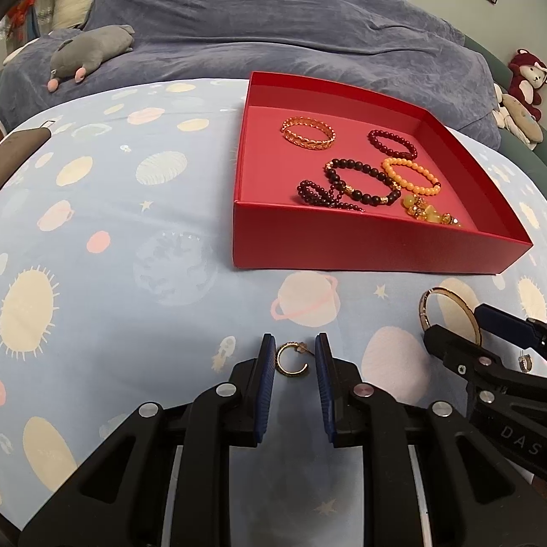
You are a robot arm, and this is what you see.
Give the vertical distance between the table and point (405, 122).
0.7 in
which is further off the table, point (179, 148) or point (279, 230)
point (279, 230)
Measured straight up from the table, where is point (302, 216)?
1.9 in
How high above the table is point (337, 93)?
1.4 in
